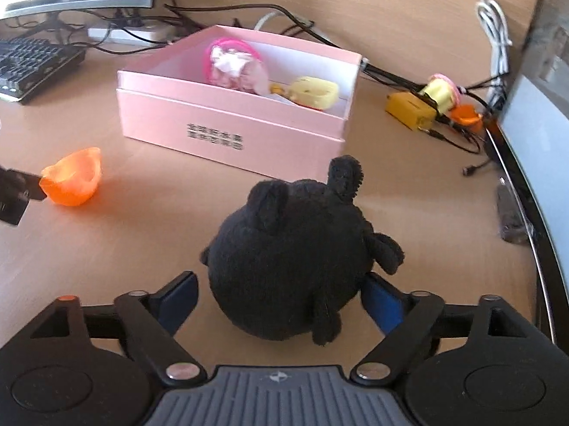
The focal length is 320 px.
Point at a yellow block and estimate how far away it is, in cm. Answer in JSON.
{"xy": [409, 109], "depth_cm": 36.8}
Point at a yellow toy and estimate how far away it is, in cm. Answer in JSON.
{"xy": [314, 92], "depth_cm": 34.4}
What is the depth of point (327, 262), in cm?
11.5
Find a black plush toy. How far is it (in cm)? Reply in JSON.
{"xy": [290, 254], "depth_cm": 11.2}
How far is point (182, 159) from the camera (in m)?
0.269
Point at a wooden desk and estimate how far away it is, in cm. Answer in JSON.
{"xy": [169, 237], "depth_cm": 20.7}
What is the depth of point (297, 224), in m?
0.115
